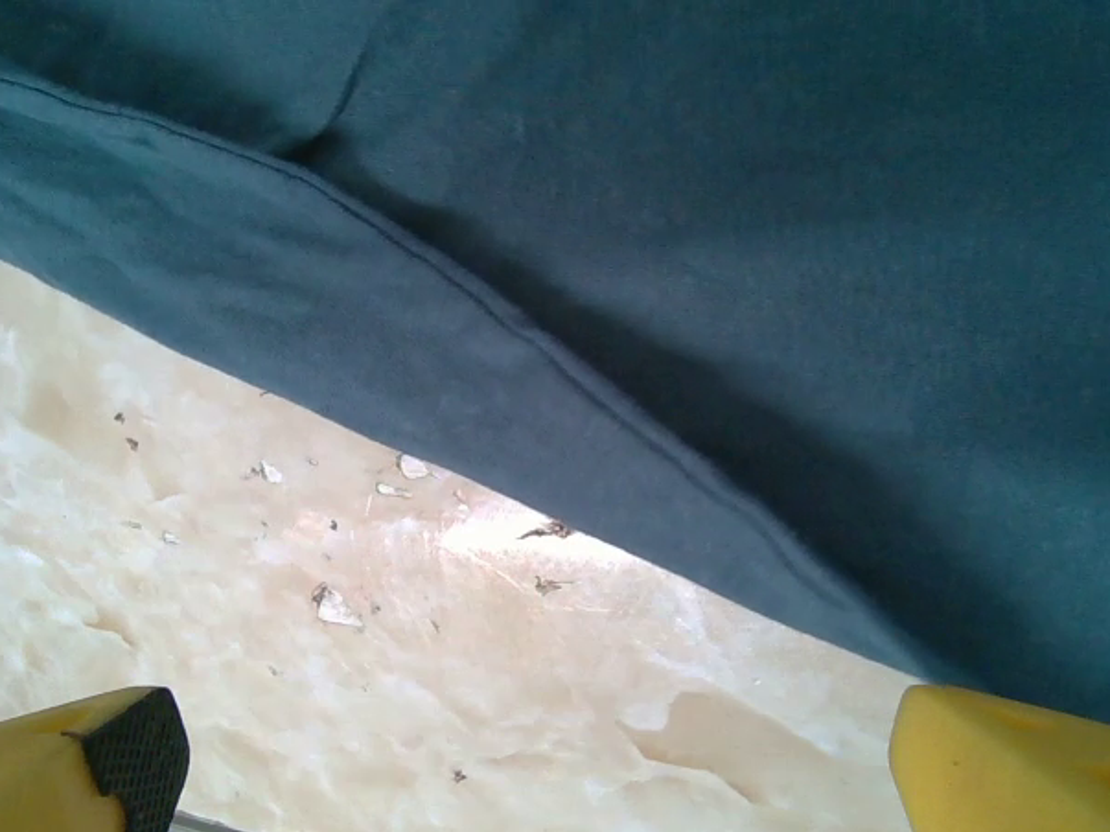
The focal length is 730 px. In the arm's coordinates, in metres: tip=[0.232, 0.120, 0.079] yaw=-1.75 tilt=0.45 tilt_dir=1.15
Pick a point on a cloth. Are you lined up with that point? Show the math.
Cloth: pixel (744, 284)
Going straight down, the gripper lands at: (673, 521)
Gap right in the image ≈ 0.010 m
Gap up in the image ≈ 0.048 m
Image right, in the arm's axes = (cos(yaw), sin(yaw)) = (cos(-1.75), sin(-1.75)) = (-0.178, -0.984)
Image up, in the arm's axes = (-sin(yaw), cos(yaw)) = (0.984, -0.178)
Move = gap right × image right + gap up × image up = 0.010 × (-0.178, -0.984) + 0.048 × (0.984, -0.178) = (0.045, -0.018) m
Goal = tip + move = (0.232, 0.120) + (0.045, -0.018) = (0.277, 0.102) m
Distance to move = √(0.045² + (-0.018)²) = 0.048 m
Lined up (within 0.02 m)? 0.048 ≥ 0.02, so no
